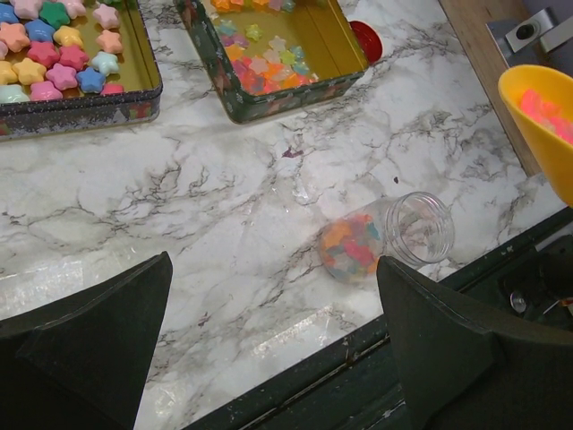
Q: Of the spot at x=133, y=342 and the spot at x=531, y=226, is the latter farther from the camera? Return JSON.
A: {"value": true}
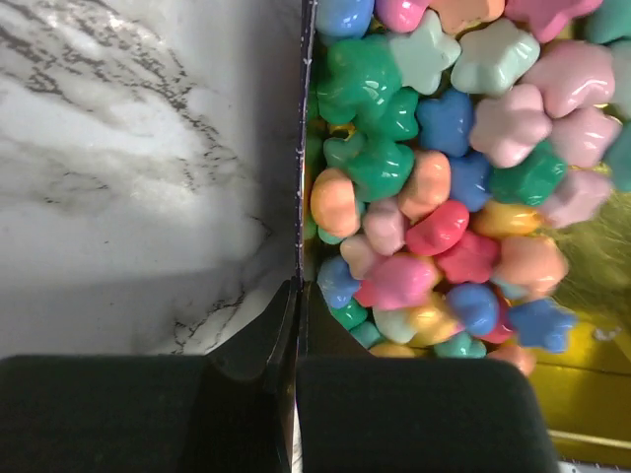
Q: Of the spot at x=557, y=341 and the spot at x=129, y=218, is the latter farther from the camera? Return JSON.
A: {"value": false}
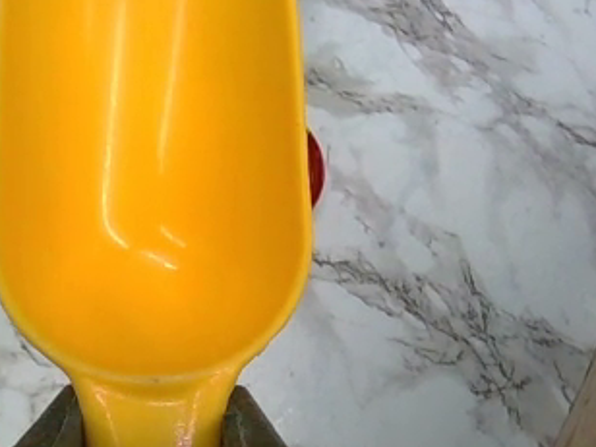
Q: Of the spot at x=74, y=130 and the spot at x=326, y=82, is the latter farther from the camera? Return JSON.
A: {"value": true}
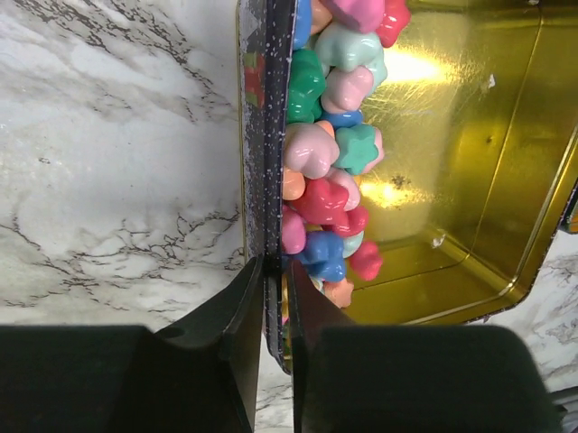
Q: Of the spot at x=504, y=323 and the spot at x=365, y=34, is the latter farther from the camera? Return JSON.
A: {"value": false}
